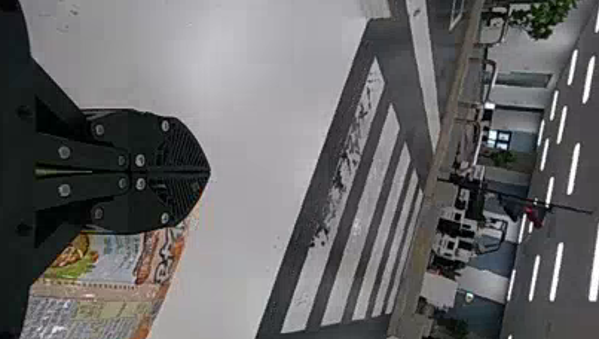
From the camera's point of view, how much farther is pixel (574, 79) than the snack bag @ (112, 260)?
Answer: ~8.632 meters
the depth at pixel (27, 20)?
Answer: ~0.197 meters
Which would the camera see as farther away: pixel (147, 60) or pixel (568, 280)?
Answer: Pixel (568, 280)
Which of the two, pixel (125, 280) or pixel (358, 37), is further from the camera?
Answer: Pixel (358, 37)
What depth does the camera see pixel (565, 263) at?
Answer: ~6.232 meters
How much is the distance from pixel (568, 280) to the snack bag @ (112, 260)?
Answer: ~7.867 meters
